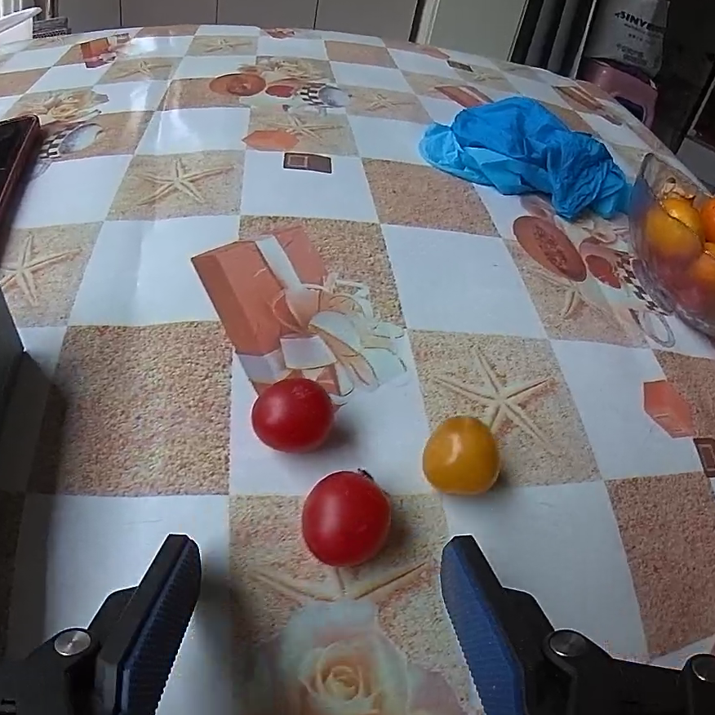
depth of the small yellow fruit located at (459, 459)	13.8 cm
the small yellow fruit located at (459, 459) aperture needed	2.2 cm
the small red tomato located at (346, 510) - width	2.2 cm
the small yellow fruit located at (459, 459) to the small red tomato located at (346, 510) dist	3.9 cm
